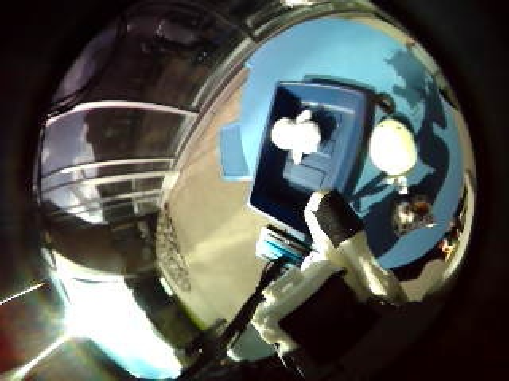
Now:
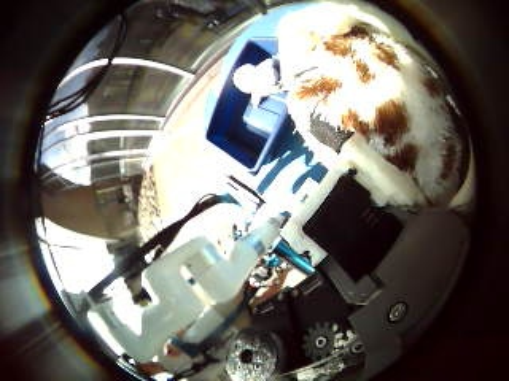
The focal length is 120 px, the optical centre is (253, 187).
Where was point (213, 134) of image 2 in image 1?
[255, 196]
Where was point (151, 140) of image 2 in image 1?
[164, 180]
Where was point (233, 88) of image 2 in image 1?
[271, 145]
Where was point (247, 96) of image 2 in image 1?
[285, 152]
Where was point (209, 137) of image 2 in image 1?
[252, 201]
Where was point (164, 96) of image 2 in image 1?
[170, 135]
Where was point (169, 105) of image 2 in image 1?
[177, 145]
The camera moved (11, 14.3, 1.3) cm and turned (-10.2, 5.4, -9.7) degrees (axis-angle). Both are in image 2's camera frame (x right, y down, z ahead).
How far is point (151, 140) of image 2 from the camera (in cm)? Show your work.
Same point in image 1: (164, 180)
Lens distortion: too large to triangulate
Depth by eye ≈ 215.6 cm
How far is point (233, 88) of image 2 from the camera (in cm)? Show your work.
Same point in image 1: (271, 145)
Lens distortion: too large to triangulate
Depth by eye ≈ 31.6 cm
